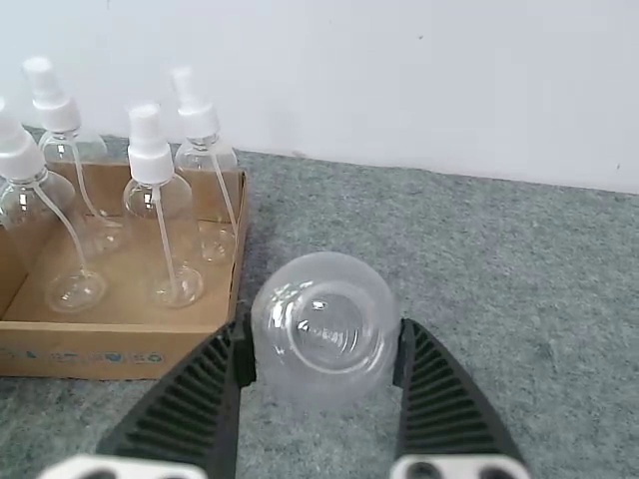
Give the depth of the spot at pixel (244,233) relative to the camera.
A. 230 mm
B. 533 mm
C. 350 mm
C
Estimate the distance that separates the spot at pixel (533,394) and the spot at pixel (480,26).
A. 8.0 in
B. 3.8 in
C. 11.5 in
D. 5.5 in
C
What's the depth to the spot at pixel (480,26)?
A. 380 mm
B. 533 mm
A
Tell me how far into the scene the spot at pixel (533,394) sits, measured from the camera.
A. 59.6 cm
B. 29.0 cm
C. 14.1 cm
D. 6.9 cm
B
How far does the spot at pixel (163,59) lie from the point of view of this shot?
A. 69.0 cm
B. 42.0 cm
B
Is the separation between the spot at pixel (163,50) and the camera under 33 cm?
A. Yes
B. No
B
